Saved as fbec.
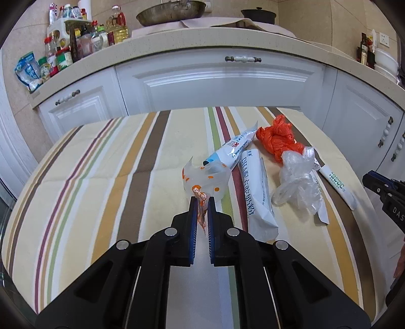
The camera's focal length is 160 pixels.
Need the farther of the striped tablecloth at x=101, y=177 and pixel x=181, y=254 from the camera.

The striped tablecloth at x=101, y=177

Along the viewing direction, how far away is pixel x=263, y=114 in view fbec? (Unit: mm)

Roughly 345 millimetres

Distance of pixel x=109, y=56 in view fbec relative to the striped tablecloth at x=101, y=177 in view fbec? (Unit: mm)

Roughly 354 millimetres

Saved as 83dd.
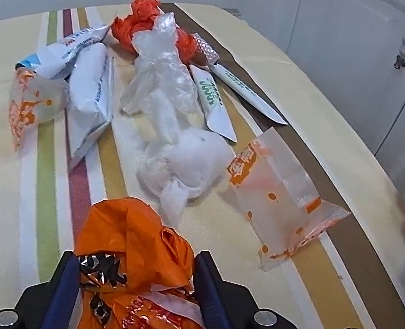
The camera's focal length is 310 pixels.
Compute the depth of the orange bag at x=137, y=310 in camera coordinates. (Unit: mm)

Roughly 94 millimetres

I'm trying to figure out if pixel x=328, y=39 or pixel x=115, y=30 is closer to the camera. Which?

Pixel x=115, y=30

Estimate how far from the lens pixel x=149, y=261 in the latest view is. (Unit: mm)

Roughly 100 millimetres

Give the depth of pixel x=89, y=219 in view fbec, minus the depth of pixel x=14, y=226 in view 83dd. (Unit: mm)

24 millimetres

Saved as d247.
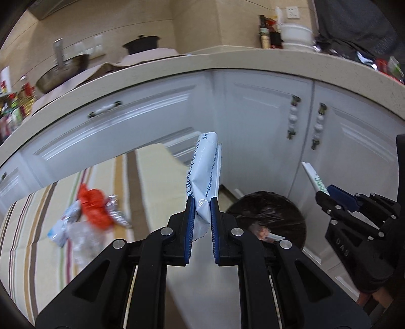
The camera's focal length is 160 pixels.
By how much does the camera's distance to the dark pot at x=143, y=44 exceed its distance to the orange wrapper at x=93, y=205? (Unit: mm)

Roughly 344 millimetres

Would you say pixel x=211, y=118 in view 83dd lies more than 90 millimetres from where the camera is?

Yep

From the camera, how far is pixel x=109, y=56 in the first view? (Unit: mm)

Roughly 305 millimetres

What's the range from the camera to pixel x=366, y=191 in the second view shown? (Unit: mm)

Roughly 205 millimetres

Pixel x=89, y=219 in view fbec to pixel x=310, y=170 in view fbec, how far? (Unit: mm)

Roughly 287 millimetres

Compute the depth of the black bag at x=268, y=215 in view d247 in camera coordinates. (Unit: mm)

Roughly 500 millimetres

